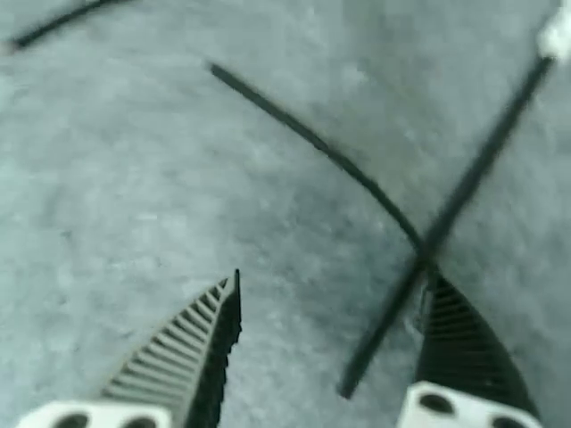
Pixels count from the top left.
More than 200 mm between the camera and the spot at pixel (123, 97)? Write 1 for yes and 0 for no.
0

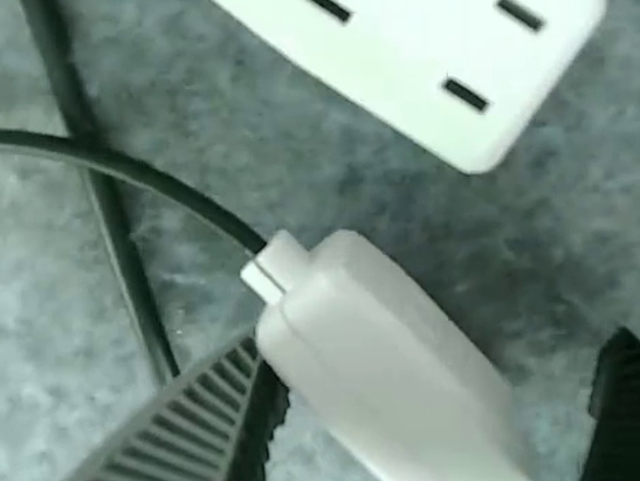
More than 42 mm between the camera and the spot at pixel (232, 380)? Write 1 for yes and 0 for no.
1

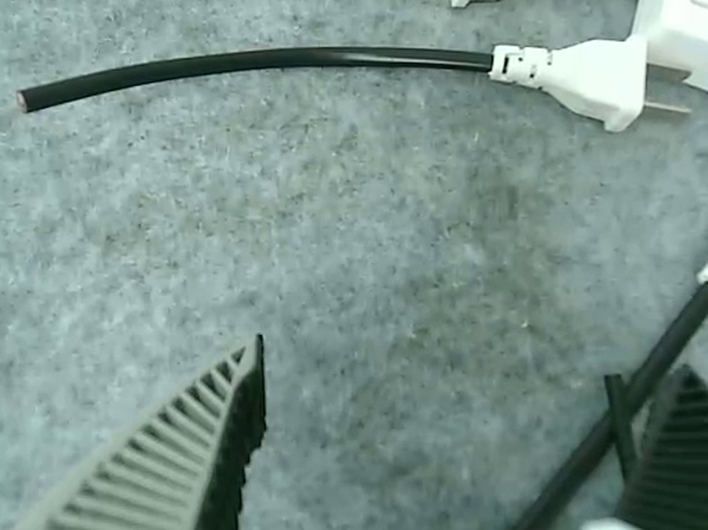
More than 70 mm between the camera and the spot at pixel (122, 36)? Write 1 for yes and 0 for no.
1

